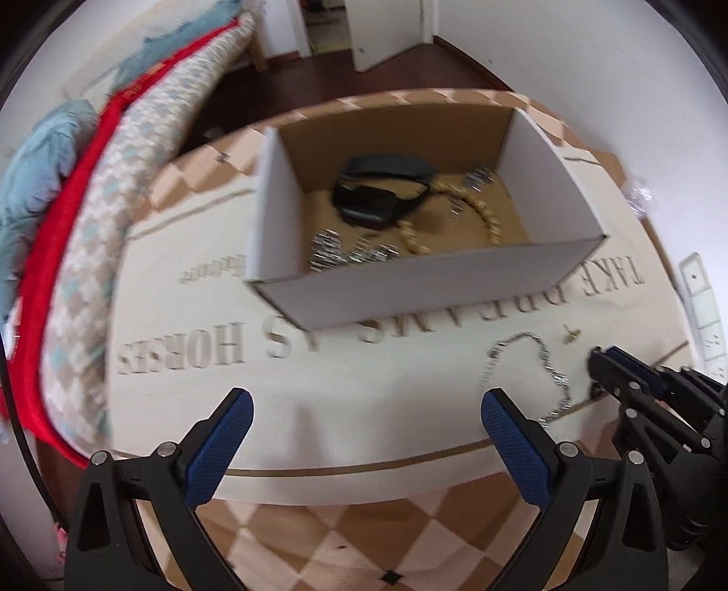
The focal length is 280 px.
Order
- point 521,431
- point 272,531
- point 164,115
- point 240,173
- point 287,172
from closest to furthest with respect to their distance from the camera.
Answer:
point 521,431 < point 272,531 < point 287,172 < point 240,173 < point 164,115

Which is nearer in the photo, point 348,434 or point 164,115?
point 348,434

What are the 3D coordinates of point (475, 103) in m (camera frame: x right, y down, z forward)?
(0.076, -0.142, 0.144)

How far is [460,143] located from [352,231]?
10.9cm

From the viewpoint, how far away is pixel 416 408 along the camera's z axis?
15.2cm

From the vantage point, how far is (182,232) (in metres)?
0.216

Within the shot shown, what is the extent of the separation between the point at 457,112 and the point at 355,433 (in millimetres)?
220

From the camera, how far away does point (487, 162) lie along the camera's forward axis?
19.4 centimetres

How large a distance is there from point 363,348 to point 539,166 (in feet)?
0.557

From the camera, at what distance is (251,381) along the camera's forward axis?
0.541ft

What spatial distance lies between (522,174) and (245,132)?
0.295 meters

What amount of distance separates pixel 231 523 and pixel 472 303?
22.0 cm

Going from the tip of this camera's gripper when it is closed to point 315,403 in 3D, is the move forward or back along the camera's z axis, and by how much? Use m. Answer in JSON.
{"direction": "forward", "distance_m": 0.027}

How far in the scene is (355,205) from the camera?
18.6cm

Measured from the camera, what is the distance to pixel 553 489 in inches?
2.05

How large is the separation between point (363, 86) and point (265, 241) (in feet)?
4.525

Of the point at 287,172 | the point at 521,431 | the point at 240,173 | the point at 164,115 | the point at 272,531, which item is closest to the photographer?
the point at 521,431

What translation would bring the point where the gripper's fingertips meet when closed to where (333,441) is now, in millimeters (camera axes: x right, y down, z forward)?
(-19, 43, 18)

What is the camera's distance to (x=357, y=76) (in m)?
1.085

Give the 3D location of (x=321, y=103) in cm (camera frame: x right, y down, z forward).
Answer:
(-20.5, -92.8, 100.0)

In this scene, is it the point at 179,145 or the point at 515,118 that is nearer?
the point at 515,118

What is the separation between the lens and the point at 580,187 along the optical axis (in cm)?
11.3

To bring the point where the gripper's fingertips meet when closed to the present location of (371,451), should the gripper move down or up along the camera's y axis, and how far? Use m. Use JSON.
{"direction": "down", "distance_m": 0.047}

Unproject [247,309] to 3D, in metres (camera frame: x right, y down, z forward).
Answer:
(-0.083, 0.000, 0.182)

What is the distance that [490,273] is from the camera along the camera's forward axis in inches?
5.00

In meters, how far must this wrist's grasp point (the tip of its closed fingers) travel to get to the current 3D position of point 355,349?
0.038

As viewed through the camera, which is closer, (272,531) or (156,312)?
(272,531)
